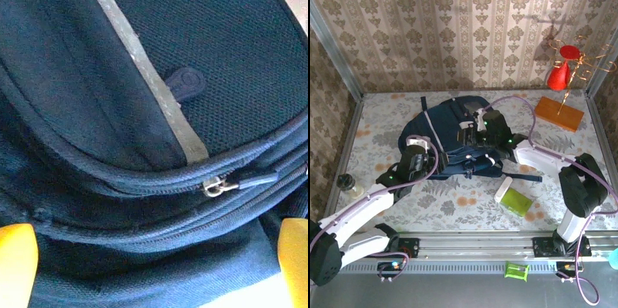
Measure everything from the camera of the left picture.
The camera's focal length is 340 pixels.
**Question:** Give me the side offset to the bag at [131, 37], measured from the fingertips. Use mm. A rough figure will do.
**Answer:** 10 mm to the left

**Question:** How much does the wrist need to advance for the fingertips to be even with the bag at [131, 37]? Use mm. A rough figure will do.
**Answer:** 69 mm

